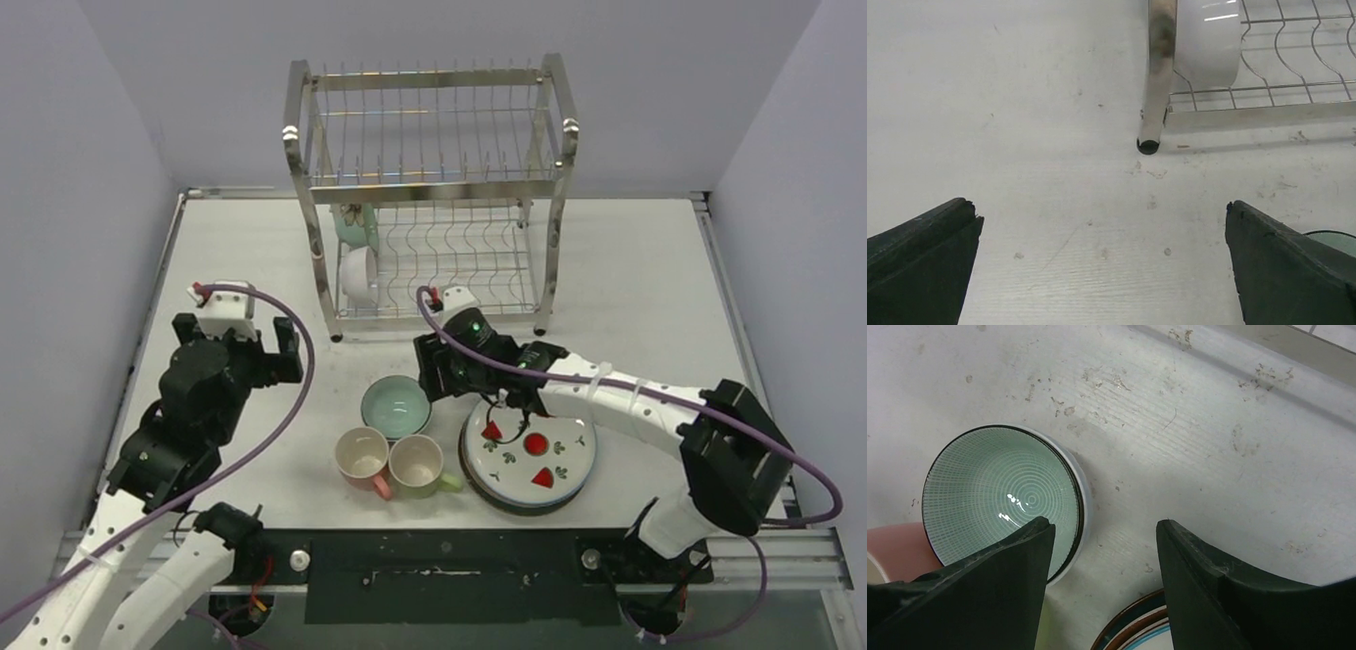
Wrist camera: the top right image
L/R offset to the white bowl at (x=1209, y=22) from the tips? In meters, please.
right by 0.08 meters
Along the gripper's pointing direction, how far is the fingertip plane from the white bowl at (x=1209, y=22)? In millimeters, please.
220 millimeters
